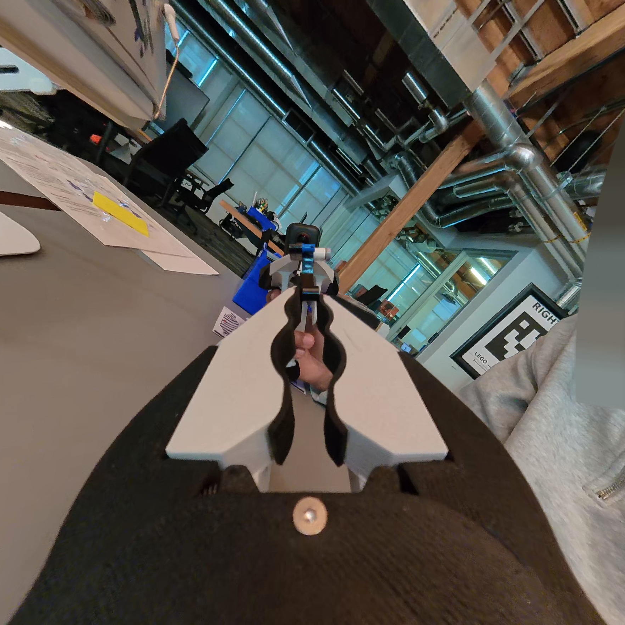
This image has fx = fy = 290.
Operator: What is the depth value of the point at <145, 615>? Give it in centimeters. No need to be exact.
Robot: Approx. 4 centimeters
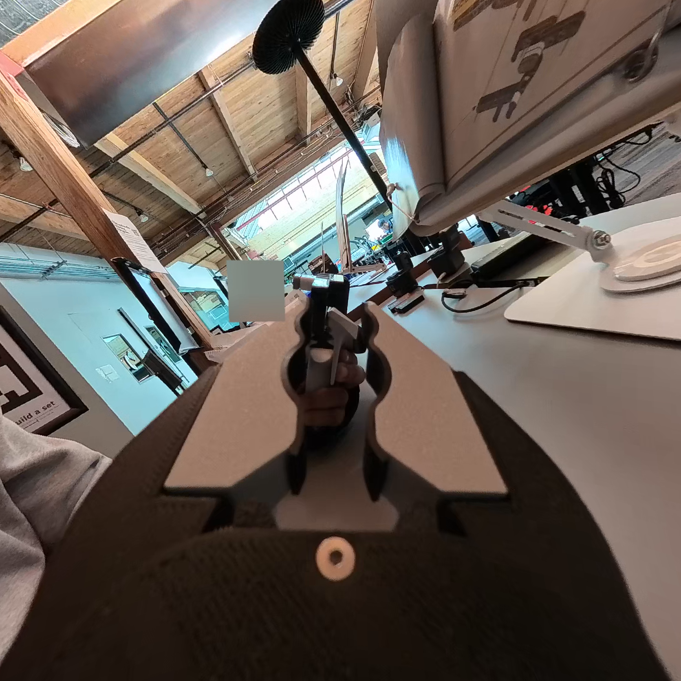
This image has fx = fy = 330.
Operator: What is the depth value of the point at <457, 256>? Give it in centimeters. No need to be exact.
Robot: Approx. 69 centimeters
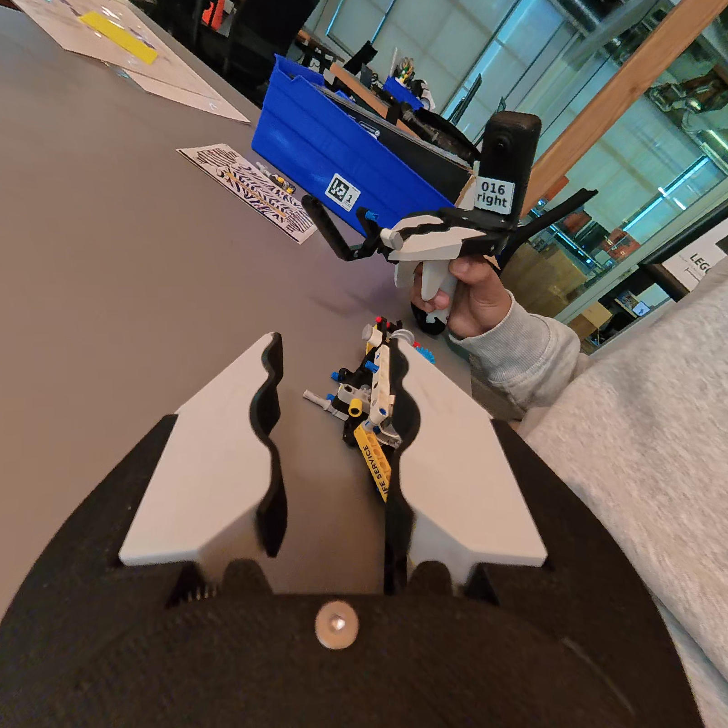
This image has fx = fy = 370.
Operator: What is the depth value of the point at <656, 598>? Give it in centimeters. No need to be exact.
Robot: Approx. 21 centimeters
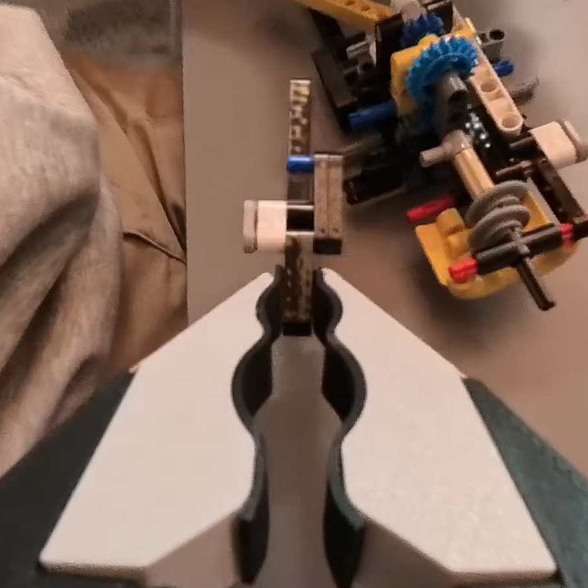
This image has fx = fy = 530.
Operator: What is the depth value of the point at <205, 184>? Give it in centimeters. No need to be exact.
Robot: Approx. 23 centimeters
